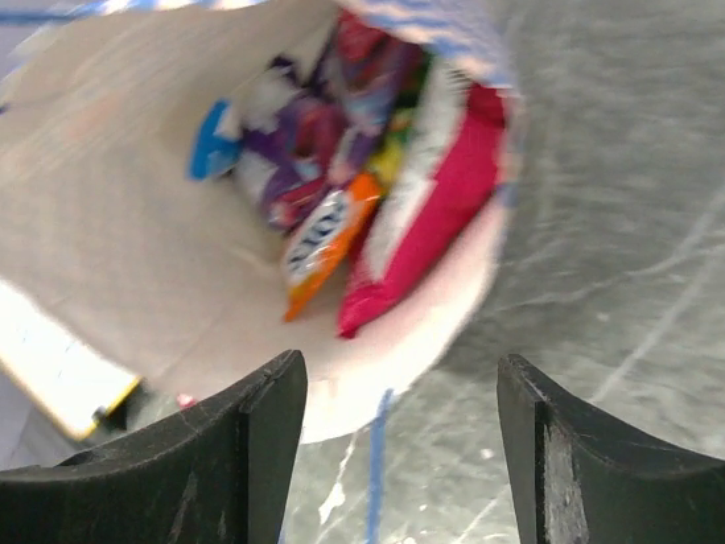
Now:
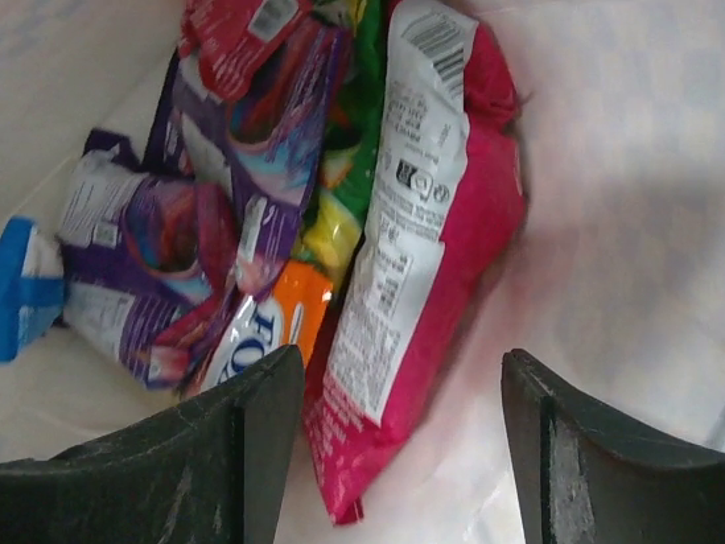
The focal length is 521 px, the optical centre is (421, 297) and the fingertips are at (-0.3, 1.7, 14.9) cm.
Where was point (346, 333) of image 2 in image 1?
[377, 225]
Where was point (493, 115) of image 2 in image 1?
[485, 112]
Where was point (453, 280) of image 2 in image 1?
[443, 210]
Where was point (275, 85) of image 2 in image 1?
[380, 59]
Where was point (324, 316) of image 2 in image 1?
[372, 212]
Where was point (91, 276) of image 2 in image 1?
[255, 147]
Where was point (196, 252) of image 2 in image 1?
[314, 149]
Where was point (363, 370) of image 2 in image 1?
[379, 250]
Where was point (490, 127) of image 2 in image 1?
[482, 118]
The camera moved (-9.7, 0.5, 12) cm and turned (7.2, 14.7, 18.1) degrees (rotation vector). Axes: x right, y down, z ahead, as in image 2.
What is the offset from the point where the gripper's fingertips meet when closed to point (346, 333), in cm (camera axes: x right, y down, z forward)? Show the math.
In image 1: (377, 225)
Lens distortion: small
Without the rotation = (377, 225) rotated by (-7.2, -14.7, -18.1) degrees = (228, 328)
Parallax in x = 228 - 346 = -118 px
Pixels from centre = 228 - 421 = -193 px
Depth = (focal length × move right - pixels from centre × move ahead) / parallax = (521 × (-9.7) - (-193) × 12) / (-118) = (-5053.7 - (-2316)) / (-118) = -2737.7 / (-118) = 23.2 cm
Right of the camera = (x - centre x) × depth / focal length = (346 - 421) × 23.2 / 521 = -3.3 cm
Down from the camera = (y - centre y) × depth / focal length = (333 - 297) × 23.2 / 521 = 1.6 cm
From the fingertips = (right, down, depth) - fingertips = (-3.3, 1.6, 23.2) - (-0.3, 1.7, 14.9) = (-3.0, -0.1, 8.3) cm
Between the fingers? no
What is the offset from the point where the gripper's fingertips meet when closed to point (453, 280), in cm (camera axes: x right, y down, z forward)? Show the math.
In image 1: (443, 210)
Lens distortion: small
Without the rotation = (443, 210) rotated by (-7.2, -14.7, -18.1) degrees = (292, 293)
Parallax in x = 292 - 453 = -161 px
Pixels from centre = 292 - 421 = -129 px
Depth = (focal length × move right - pixels from centre × move ahead) / parallax = (521 × (-9.7) - (-129) × 12) / (-161) = (-5053.7 - (-1548)) / (-161) = -3505.7 / (-161) = 21.8 cm
Right of the camera = (x - centre x) × depth / focal length = (453 - 421) × 21.8 / 521 = 1.3 cm
Down from the camera = (y - centre y) × depth / focal length = (280 - 297) × 21.8 / 521 = -0.7 cm
From the fingertips = (right, down, depth) - fingertips = (1.3, -0.7, 21.8) - (-0.3, 1.7, 14.9) = (1.6, -2.4, 6.9) cm
Between the fingers? no
